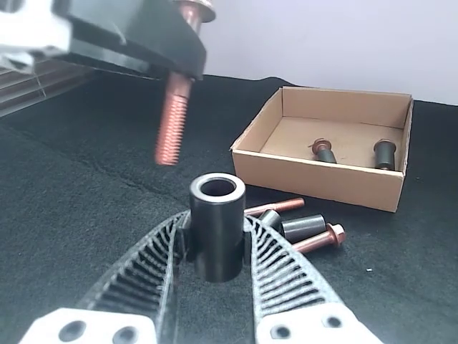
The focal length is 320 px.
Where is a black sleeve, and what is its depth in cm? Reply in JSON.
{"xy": [217, 211], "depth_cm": 11.2}
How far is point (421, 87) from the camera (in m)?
0.426
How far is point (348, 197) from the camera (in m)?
0.296
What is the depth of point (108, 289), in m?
0.089
